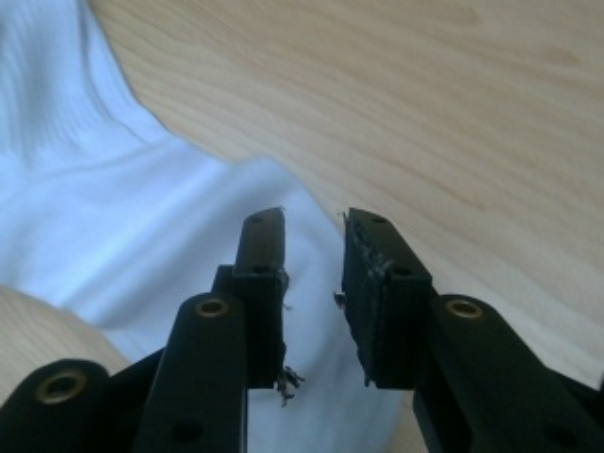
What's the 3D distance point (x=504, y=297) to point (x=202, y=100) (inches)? 6.0 inches
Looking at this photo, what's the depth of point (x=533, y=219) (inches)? 6.8 inches
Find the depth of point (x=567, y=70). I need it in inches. 7.9 inches
